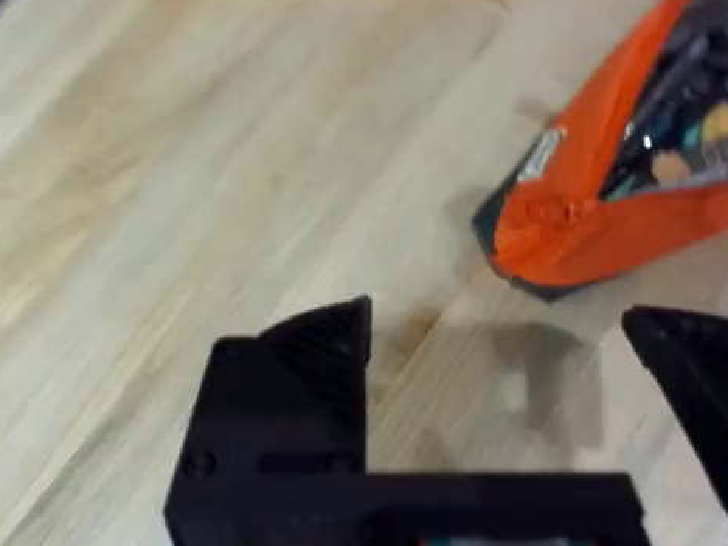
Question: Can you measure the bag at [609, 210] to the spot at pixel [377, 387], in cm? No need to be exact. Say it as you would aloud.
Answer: seventeen centimetres

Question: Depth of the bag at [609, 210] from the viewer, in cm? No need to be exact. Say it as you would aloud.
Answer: thirty centimetres

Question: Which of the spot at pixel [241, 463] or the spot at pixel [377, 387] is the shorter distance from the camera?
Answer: the spot at pixel [241, 463]

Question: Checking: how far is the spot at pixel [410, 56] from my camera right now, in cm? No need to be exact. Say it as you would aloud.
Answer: forty-one centimetres

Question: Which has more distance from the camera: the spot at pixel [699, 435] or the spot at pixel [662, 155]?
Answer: the spot at pixel [662, 155]

